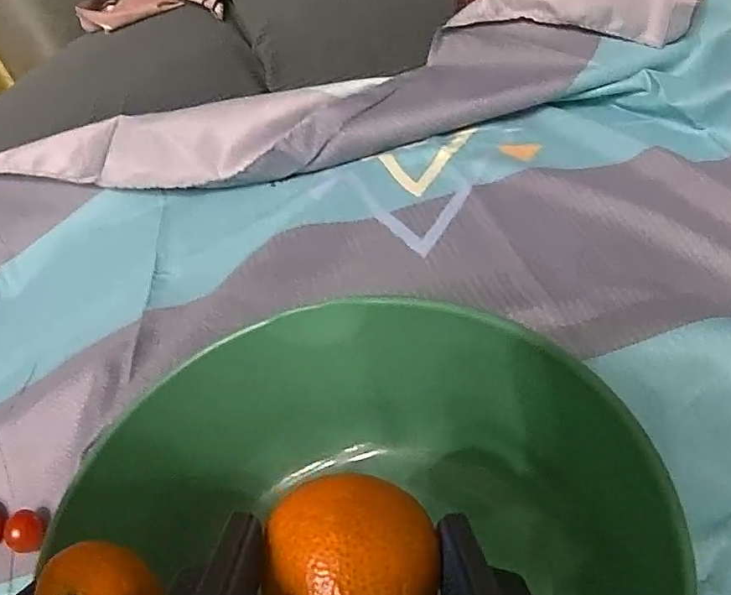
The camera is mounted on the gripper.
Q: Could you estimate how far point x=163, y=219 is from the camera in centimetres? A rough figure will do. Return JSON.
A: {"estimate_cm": 46}
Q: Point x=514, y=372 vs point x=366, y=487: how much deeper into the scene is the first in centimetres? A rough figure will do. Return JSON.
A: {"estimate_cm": 5}
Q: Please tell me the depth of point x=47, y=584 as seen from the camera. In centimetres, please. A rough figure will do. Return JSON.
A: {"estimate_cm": 11}
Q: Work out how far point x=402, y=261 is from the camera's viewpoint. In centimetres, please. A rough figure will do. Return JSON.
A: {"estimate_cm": 31}
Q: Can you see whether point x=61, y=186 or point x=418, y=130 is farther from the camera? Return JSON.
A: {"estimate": "point x=61, y=186"}
